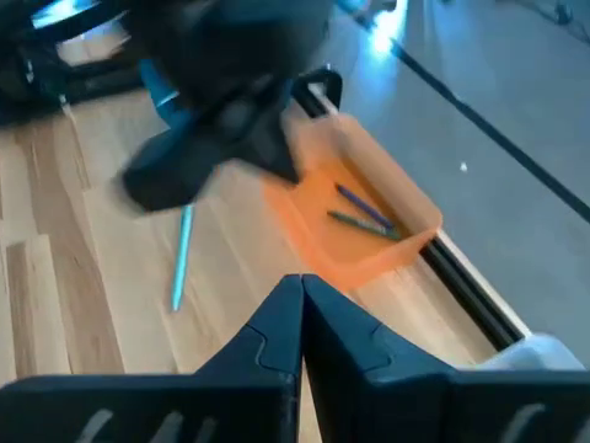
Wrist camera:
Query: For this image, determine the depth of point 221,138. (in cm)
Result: Approximately 23.2 cm.
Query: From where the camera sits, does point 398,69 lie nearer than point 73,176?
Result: no
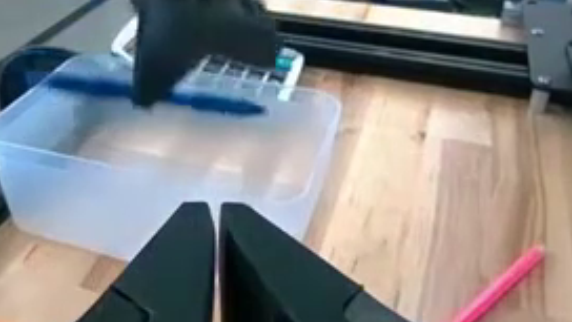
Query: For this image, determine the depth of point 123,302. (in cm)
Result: Approximately 7.0 cm.
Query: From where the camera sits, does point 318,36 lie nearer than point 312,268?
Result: no
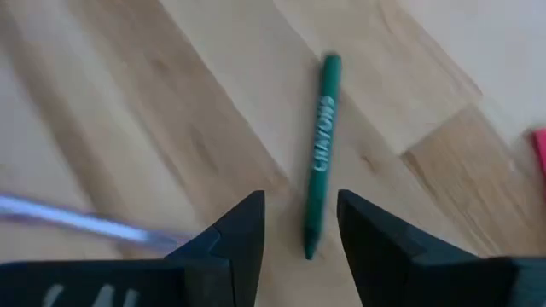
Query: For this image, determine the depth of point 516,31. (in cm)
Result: Approximately 11.9 cm.
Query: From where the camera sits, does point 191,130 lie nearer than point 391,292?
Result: no
